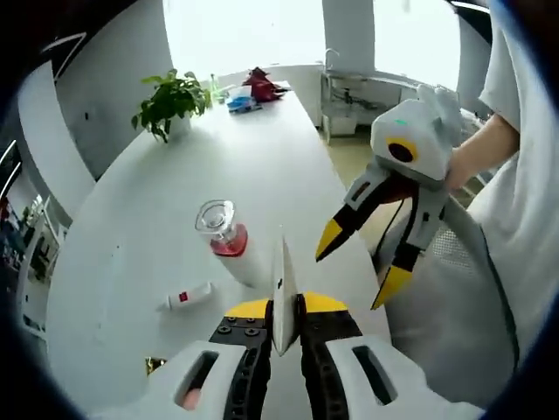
**What's the depth to the spot at pixel 313,305?
(A) 0.087 m
(B) 0.142 m**
(A) 0.087 m

**What's the depth to the spot at pixel 325,94?
(A) 1.748 m
(B) 0.861 m**
(A) 1.748 m

**What's the depth to the spot at pixel 311,150?
(A) 0.524 m
(B) 0.271 m**
(A) 0.524 m

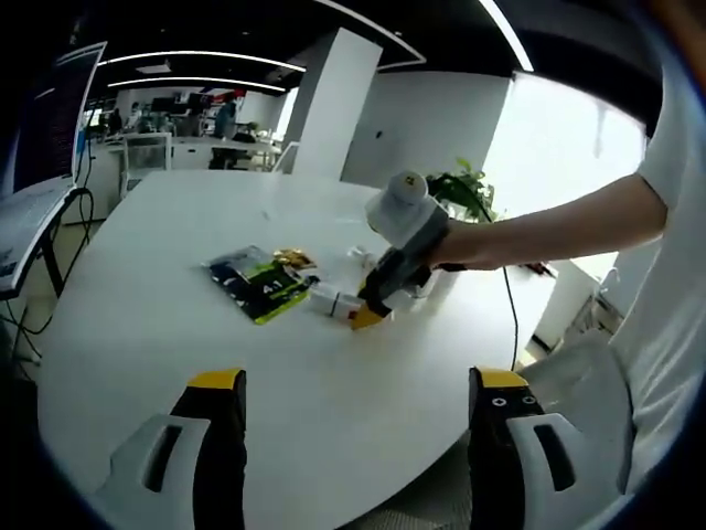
**What's the depth to the spot at pixel 357,171?
(A) 3.642 m
(B) 8.026 m
(C) 11.915 m
(D) 5.406 m**
(A) 3.642 m

**What's the depth to the spot at pixel 305,434?
(A) 0.100 m
(B) 0.164 m
(C) 0.062 m
(D) 0.267 m**
(B) 0.164 m

**What's the depth to the spot at pixel 536,154?
(A) 1.709 m
(B) 1.086 m
(C) 2.690 m**
(A) 1.709 m

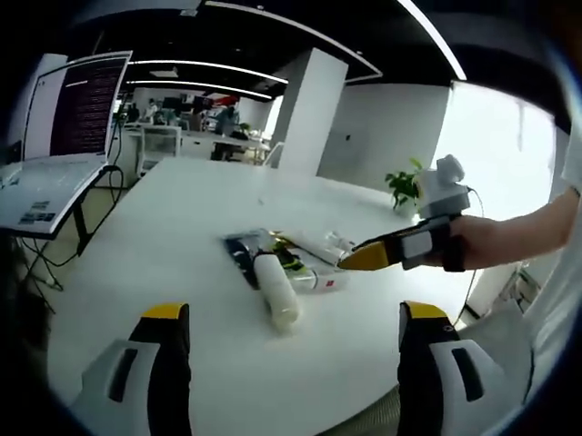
**What's the depth to the spot at pixel 206,100?
(A) 7.288 m
(B) 2.160 m
(C) 3.967 m**
(C) 3.967 m

**What's the depth to the spot at pixel 266,313?
(A) 0.250 m
(B) 0.457 m**
(A) 0.250 m

**What's the depth to the spot at pixel 198,351?
(A) 0.162 m
(B) 0.060 m
(C) 0.098 m
(D) 0.268 m**
(A) 0.162 m

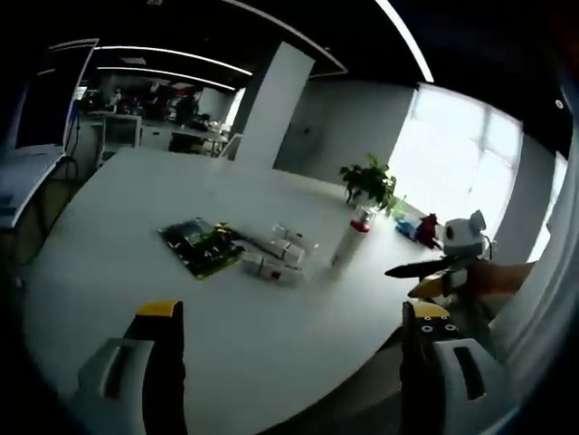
**What's the depth to the spot at pixel 399,112?
(A) 4.705 m
(B) 1.034 m
(C) 2.205 m
(D) 10.036 m**
(C) 2.205 m

**What's the depth to the spot at pixel 314,130?
(A) 1.217 m
(B) 3.379 m
(C) 2.028 m
(D) 5.631 m**
(B) 3.379 m

**What's the depth to the spot at pixel 192,285?
(A) 0.114 m
(B) 0.169 m
(C) 0.250 m
(D) 0.077 m**
(C) 0.250 m

